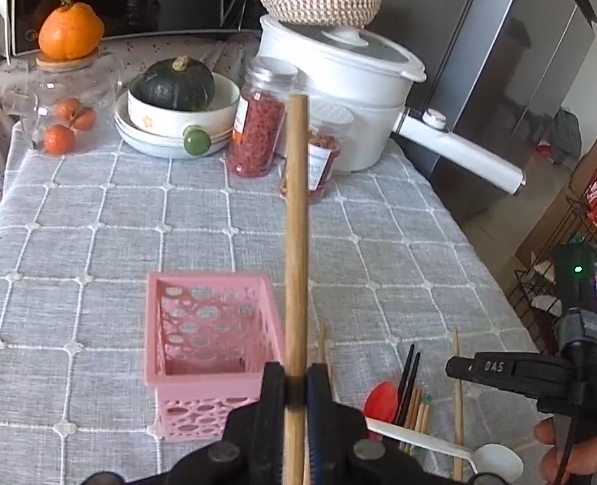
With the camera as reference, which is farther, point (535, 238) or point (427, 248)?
point (535, 238)

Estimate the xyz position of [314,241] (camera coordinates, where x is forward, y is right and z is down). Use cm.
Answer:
(43.1, 1.7, -0.1)

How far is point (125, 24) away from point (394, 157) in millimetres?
475

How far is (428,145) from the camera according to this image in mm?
523

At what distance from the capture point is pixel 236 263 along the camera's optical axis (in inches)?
14.89

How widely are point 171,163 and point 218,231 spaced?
0.436 ft

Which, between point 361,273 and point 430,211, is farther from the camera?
point 430,211

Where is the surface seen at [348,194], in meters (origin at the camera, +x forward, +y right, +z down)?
(0.512, 0.066, -0.065)

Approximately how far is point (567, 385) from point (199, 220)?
1.196 feet

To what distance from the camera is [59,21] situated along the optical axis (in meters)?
0.325

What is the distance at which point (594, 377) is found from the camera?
15.0cm

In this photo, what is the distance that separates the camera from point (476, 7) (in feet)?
1.681

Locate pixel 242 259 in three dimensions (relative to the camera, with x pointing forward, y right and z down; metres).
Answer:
(0.385, -0.056, 0.016)

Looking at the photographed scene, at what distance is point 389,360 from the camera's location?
33.9cm

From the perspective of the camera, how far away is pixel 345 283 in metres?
0.397

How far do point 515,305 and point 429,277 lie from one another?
1.170 feet

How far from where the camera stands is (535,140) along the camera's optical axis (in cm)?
114.0

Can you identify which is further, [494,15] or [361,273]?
[494,15]

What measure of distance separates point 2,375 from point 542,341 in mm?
746

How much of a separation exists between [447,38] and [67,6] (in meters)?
0.579

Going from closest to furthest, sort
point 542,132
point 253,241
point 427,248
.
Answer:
point 253,241, point 427,248, point 542,132

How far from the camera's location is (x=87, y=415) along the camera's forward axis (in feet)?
0.757

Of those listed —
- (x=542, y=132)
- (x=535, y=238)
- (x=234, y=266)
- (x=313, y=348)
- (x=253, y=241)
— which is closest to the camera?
(x=313, y=348)
